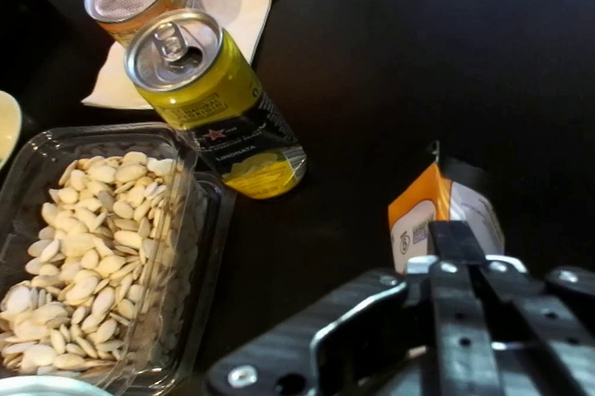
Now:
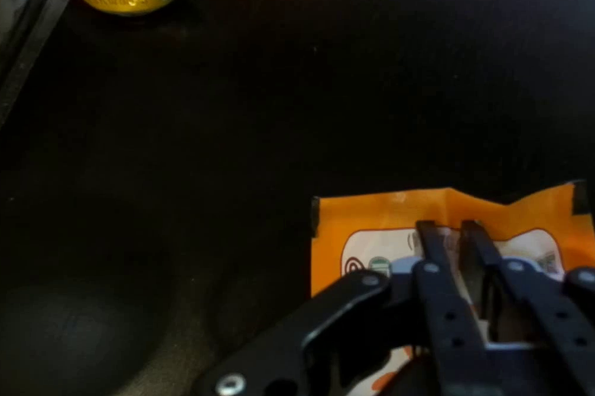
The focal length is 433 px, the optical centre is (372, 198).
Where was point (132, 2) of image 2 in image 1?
[278, 189]
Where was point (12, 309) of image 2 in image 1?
out of view
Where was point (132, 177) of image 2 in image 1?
hidden
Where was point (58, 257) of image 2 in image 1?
hidden
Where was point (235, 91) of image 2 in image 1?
[361, 231]
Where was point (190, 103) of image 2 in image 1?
[332, 247]
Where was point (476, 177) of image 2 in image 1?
[565, 252]
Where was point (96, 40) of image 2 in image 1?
[257, 218]
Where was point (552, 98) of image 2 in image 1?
out of view
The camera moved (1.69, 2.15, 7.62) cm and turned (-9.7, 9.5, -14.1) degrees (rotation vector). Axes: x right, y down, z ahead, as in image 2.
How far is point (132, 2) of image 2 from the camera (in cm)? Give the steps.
In image 1: (278, 189)
Lens distortion: small
With the camera's turn undone = (278, 189) rotated by (9.7, -9.5, 14.1) degrees = (212, 79)
Disparity in x = 212 - 132 = 80 px
Pixels from centre = 212 - 372 = -160 px
Depth = (focal length * move right - pixels from centre * move ahead) / disparity = (433 * 1.69 - (-160) * 7.62) / 80 = (731.77 - (-1219.2)) / 80 = 1950.97 / 80 = 24.4 cm
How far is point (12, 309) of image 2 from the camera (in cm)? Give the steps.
In image 1: out of view, so can't triangulate
Depth by eye: about 21.2 cm
